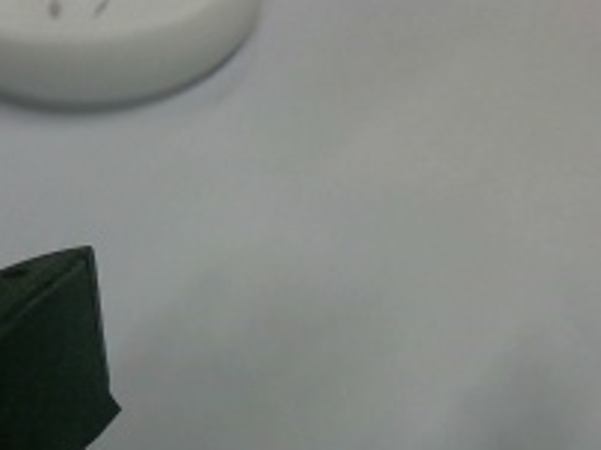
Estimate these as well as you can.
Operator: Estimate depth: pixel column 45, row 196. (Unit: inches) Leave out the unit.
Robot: 7.6
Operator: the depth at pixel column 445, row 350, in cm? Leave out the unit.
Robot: 16.5
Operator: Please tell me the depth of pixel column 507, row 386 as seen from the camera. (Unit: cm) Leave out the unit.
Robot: 15.9
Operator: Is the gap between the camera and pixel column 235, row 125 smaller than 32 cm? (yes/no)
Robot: Yes
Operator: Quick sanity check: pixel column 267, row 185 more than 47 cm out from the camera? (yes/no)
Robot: No
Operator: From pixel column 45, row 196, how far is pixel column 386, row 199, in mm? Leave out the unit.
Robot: 101
